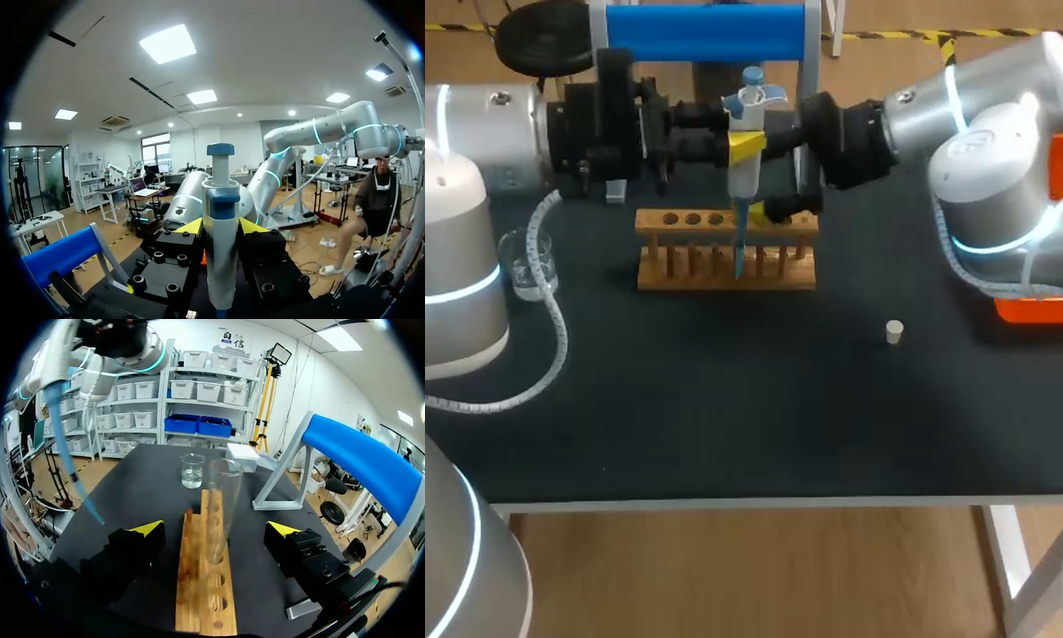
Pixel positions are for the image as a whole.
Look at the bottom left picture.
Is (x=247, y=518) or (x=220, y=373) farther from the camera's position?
(x=220, y=373)

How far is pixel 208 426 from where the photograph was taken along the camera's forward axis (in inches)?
63.94

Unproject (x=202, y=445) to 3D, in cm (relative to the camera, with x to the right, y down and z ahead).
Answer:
(-15.9, -50.2, 210.1)

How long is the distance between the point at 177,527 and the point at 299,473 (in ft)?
9.029

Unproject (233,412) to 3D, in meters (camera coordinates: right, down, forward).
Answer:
(0.334, -1.066, 2.070)

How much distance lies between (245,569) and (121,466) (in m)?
0.509

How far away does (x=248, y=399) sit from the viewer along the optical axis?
187.3 cm

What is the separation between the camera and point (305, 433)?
0.237 meters

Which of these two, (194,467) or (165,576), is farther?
(194,467)

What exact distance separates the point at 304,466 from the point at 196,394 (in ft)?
7.680

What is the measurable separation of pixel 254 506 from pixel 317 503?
199.6 centimetres

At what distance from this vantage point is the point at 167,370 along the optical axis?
1.268 m

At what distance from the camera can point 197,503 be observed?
35.3 cm

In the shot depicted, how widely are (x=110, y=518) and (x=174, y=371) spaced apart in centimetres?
179.3

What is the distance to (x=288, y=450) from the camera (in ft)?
0.911

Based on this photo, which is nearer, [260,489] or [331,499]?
[260,489]

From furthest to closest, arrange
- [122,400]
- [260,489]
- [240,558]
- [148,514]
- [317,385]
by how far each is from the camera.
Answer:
[317,385] → [122,400] → [260,489] → [148,514] → [240,558]

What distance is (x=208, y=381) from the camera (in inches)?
66.92

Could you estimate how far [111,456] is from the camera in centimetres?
185.4

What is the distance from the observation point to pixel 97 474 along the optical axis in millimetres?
1542

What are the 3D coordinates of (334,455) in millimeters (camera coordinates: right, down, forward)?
(196, -35, 163)

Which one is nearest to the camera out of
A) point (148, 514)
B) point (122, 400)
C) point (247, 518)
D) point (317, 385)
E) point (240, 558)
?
point (240, 558)

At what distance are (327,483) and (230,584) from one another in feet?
4.658
